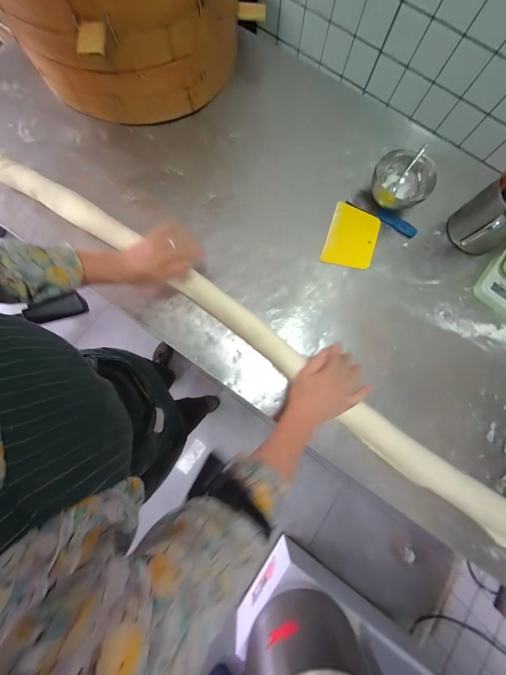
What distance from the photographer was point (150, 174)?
1.717 ft

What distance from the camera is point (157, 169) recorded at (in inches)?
20.82

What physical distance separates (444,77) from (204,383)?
1446mm

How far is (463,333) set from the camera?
46.5cm

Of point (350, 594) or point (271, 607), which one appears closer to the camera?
point (271, 607)

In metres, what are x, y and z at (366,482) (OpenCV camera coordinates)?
(0.216, 0.275, 0.417)

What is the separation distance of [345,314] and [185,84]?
0.619 metres

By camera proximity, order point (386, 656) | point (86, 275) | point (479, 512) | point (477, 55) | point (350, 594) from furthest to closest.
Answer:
point (350, 594), point (386, 656), point (477, 55), point (479, 512), point (86, 275)

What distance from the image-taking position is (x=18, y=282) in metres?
0.287

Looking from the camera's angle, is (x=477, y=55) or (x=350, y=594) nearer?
(x=477, y=55)

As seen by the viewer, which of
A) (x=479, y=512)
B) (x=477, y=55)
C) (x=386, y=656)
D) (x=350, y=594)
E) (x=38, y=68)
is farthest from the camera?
(x=350, y=594)

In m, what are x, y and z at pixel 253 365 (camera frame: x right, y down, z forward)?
(0.003, 0.106, 0.846)

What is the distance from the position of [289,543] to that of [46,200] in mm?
1554

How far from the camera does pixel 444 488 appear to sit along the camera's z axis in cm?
37.5

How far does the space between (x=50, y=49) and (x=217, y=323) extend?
2.004 feet

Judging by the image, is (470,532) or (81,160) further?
(81,160)

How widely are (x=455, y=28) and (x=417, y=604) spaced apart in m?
2.200

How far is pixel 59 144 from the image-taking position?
522mm

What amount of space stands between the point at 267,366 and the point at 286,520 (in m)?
0.888

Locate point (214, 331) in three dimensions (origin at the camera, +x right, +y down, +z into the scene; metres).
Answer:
(-0.080, -0.013, 0.455)

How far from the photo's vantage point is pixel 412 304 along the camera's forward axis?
1.549 ft

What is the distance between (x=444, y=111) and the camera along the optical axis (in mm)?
742

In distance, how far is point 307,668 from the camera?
23.73 inches
